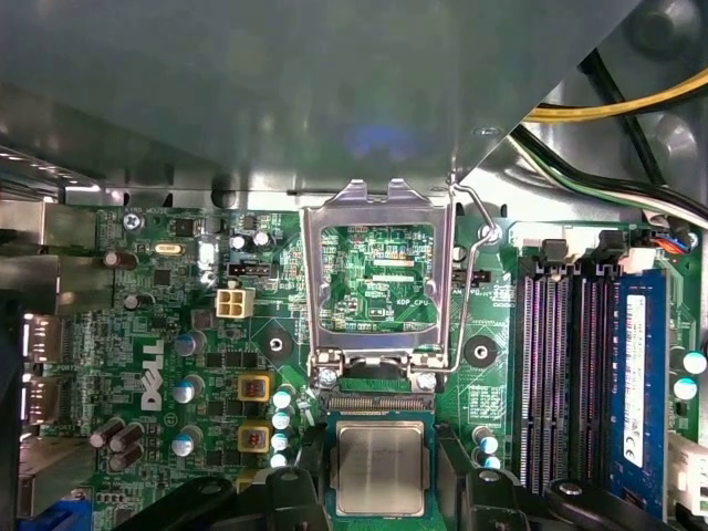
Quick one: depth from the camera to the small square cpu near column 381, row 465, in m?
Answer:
0.150m.
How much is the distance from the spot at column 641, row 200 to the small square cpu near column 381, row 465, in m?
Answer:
0.132m.
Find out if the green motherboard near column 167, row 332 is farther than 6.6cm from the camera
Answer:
Yes.
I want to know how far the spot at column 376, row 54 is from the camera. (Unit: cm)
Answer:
6.5cm.
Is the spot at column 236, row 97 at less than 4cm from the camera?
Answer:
No.
